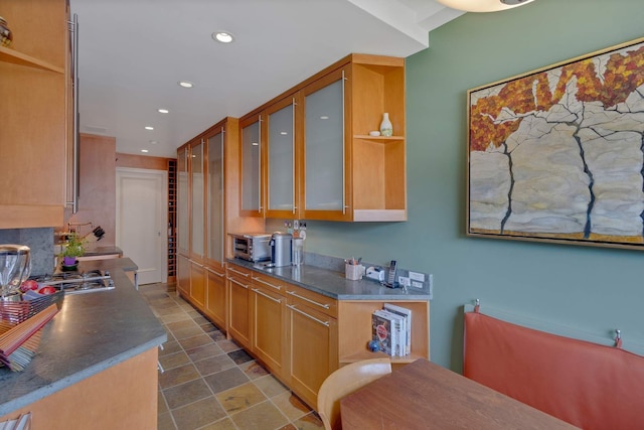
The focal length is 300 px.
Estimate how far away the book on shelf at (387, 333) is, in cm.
190.5
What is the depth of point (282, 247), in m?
2.848
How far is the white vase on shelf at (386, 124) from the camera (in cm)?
212.9
